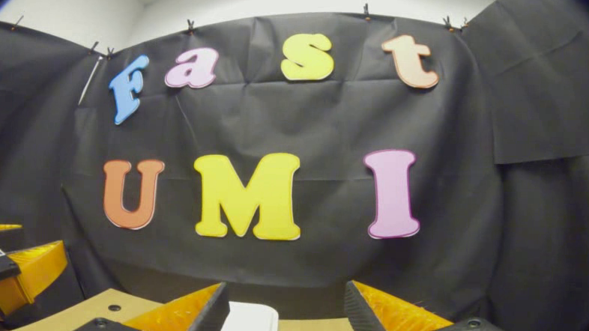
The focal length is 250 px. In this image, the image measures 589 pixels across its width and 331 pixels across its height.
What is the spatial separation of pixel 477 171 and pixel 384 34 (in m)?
0.690

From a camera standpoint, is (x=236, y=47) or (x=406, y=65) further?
(x=236, y=47)

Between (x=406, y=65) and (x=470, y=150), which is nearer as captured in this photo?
(x=470, y=150)

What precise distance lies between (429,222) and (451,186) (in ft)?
0.497

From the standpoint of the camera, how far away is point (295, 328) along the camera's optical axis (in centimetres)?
61.8

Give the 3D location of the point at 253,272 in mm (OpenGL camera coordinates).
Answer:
(-128, -377, -674)

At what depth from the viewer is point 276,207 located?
71.5 cm

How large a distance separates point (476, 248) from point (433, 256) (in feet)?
0.563

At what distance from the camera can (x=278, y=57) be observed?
0.823 meters

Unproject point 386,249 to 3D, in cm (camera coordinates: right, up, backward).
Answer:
(28.4, -28.8, -65.5)

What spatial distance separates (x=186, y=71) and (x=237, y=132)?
1.318 ft

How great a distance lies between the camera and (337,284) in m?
0.655

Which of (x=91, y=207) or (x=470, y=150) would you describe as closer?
(x=470, y=150)

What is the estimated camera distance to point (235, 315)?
1.140ft

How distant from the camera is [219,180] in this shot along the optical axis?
745 mm

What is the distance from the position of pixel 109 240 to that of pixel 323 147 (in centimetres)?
92.0

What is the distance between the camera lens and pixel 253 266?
678 millimetres

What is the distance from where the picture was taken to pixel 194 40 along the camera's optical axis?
0.880 meters

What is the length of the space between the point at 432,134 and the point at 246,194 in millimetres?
634

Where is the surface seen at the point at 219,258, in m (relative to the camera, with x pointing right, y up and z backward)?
(-0.240, -0.337, -0.689)

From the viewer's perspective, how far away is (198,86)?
2.661ft
